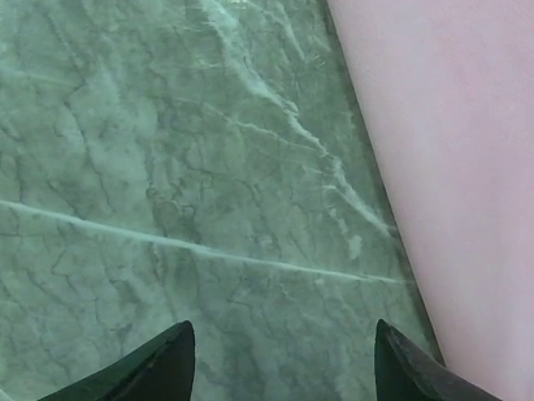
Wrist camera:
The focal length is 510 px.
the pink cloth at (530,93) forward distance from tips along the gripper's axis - 89 millimetres.
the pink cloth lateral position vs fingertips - 89 millimetres right.
